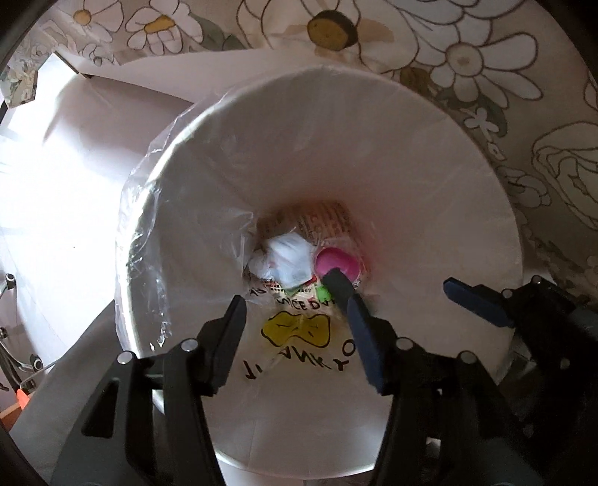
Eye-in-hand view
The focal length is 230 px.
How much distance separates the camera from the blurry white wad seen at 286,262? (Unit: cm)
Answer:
From the lens, the blurry white wad seen at 286,262 is about 31.7 cm away.
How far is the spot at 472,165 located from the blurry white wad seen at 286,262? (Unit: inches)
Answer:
The direct distance between the spot at 472,165 and the blurry white wad seen at 286,262 works out to 10.1 in.
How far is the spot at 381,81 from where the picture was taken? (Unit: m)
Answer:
The camera is separated from the spot at 381,81 by 0.091 m.
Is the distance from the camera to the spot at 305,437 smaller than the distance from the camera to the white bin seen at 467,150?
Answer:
Nope.
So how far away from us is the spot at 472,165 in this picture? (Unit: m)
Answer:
Measured from the camera, the spot at 472,165 is 0.102 m away.
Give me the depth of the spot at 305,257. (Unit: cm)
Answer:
The distance from the camera to the spot at 305,257 is 32.1 cm.
